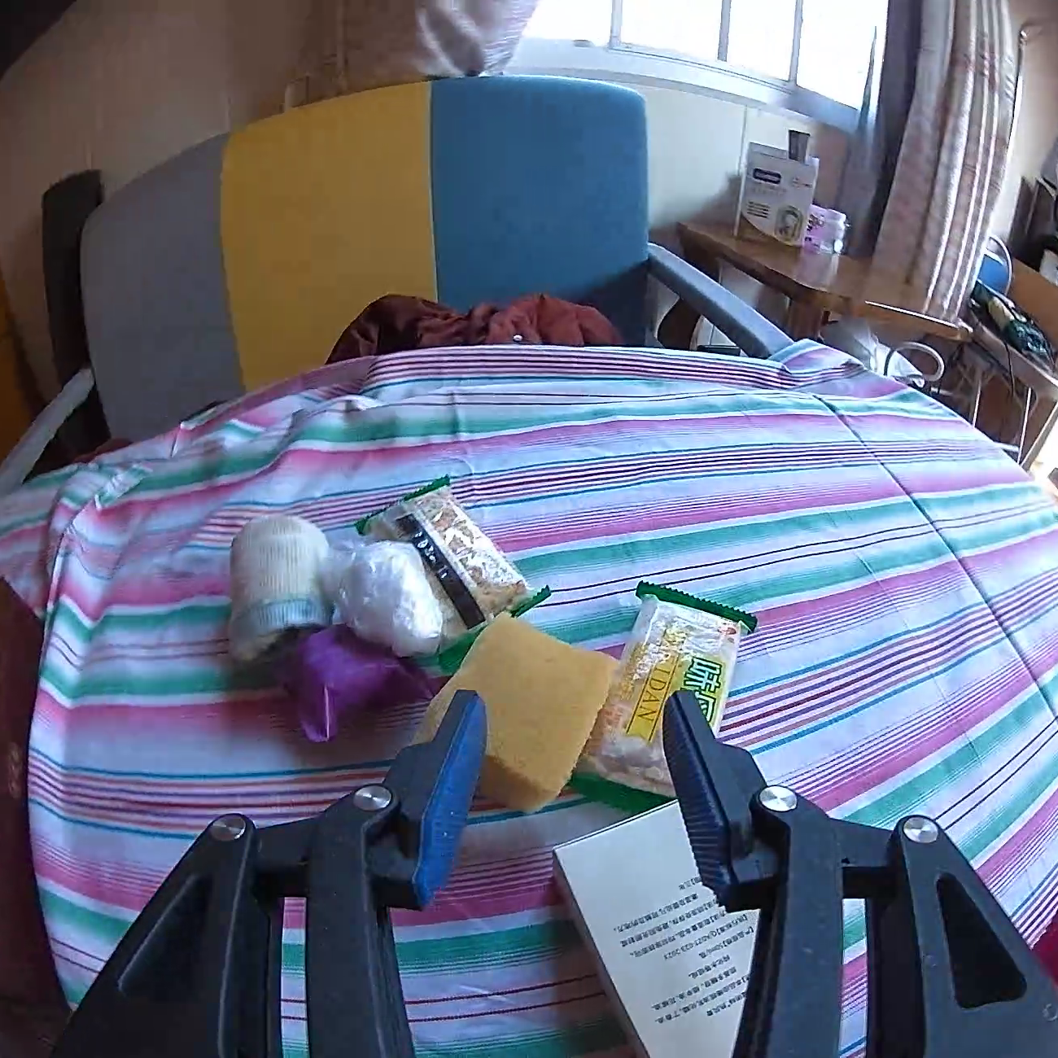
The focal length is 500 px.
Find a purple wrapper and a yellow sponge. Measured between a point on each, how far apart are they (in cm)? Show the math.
Purple wrapper: at (341, 680), depth ≈ 18.0 cm
Yellow sponge: at (540, 721), depth ≈ 17.5 cm
Gap in the image plane ≈ 8.1 cm
Depth gap = 18.0 - 17.5 = 0.5 cm
Distance = sqrt(gap in the image plane^2 + depth gap^2) = sqrt(8.1^2 + 0.5^2) = 8.1 cm
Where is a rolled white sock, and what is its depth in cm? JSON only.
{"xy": [272, 591], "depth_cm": 20.2}
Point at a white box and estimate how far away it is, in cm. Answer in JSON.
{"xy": [650, 920], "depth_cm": 11.4}
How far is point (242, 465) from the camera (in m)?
0.30
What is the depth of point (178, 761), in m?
0.17
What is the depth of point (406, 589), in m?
0.19
